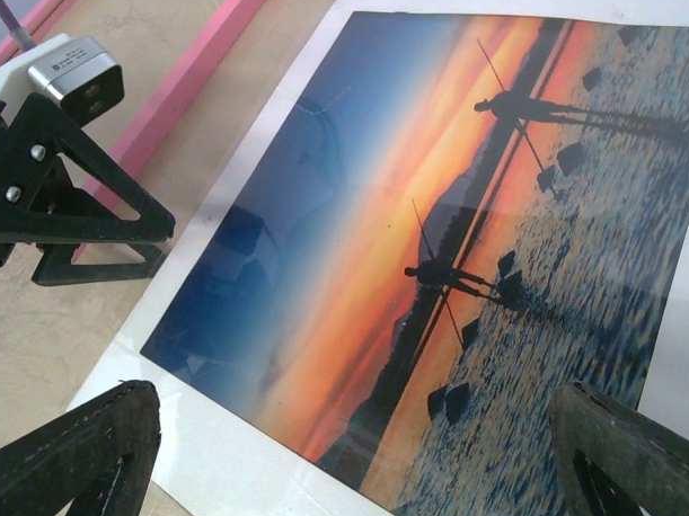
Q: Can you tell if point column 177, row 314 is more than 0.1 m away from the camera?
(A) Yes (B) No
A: (A)
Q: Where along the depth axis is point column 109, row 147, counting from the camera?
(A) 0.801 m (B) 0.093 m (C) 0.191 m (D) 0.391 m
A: (D)
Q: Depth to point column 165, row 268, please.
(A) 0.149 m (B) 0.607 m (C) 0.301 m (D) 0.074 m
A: (C)
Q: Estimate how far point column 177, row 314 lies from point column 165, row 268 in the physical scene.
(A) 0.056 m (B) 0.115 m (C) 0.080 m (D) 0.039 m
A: (D)
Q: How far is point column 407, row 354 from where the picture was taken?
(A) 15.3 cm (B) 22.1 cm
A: (B)
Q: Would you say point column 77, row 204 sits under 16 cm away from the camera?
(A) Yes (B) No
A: (B)
